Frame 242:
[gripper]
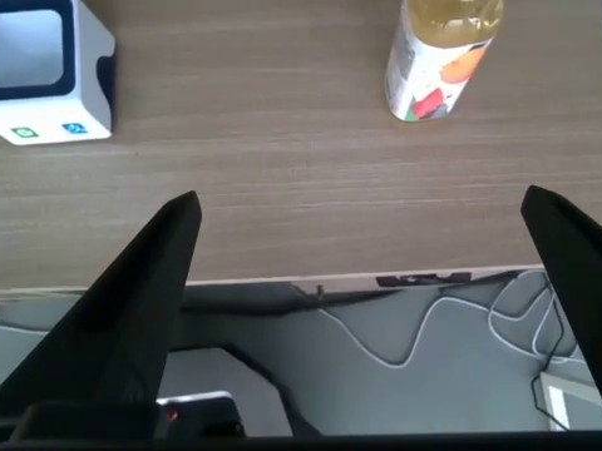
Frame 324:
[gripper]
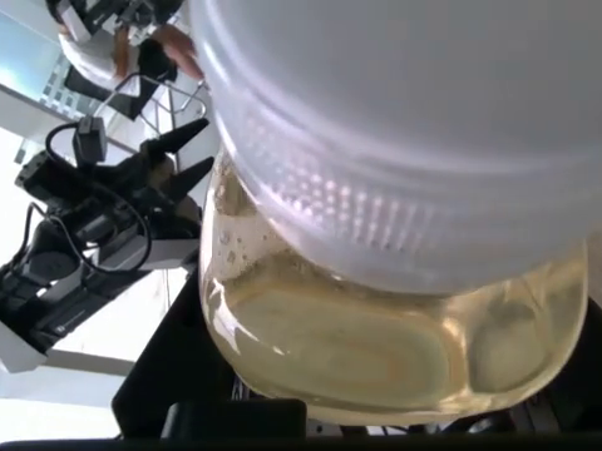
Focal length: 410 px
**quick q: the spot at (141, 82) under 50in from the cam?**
no

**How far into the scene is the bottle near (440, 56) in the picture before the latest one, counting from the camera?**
11.8in

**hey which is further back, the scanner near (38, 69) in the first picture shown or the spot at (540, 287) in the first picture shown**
the spot at (540, 287) in the first picture shown

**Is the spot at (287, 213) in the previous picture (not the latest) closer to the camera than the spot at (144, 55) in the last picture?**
yes

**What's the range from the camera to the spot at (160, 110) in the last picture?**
144.3in

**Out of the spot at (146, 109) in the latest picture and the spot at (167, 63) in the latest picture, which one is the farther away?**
the spot at (146, 109) in the latest picture

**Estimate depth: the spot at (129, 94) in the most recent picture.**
124.4in

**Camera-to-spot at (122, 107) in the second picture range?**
125.4in

